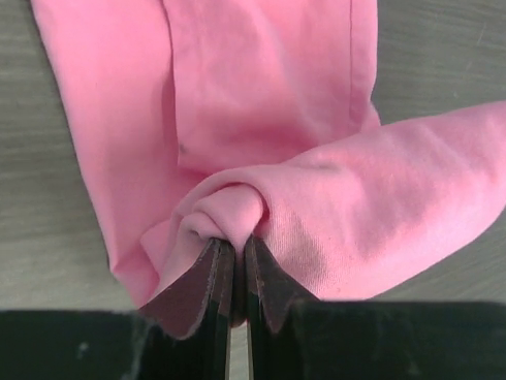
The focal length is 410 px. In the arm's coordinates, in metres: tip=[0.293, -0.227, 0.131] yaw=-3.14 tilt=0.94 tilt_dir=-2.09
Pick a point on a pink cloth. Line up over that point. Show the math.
Pink cloth: at (215, 63)
Going straight down, the gripper lands at: (132, 206)
Gap right in the picture ≈ 0.048 m
Gap up in the picture ≈ 0.086 m
Picture right, in the arm's axes = (cos(yaw), sin(yaw)) = (cos(-3.14), sin(-3.14)) = (-1.000, -0.002)
Picture up, in the arm's axes = (-sin(yaw), cos(yaw)) = (0.002, -1.000)
Move = gap right × picture right + gap up × picture up = 0.048 × (-1.000, -0.002) + 0.086 × (0.002, -1.000) = (-0.048, -0.086) m
Target = tip + move = (0.293, -0.227) + (-0.048, -0.086) = (0.245, -0.313) m
Distance to move = √((-0.048)² + (-0.086)²) = 0.098 m
Lined up before the move (within 0.02 m)? 0.098 ≥ 0.02, so no
